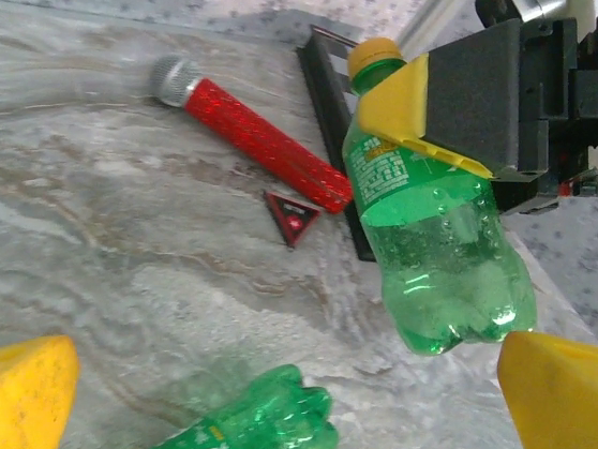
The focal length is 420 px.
Prompt: To avoid the red glittery microphone, does the gripper go right or left?
Response: right

Prompt: Tell me whether the red glittery microphone is left or right of the green bottle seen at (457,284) in the image.
Response: left

Prompt: depth relative to the camera, the green bottle vs the red glittery microphone: farther or closer?
Response: closer

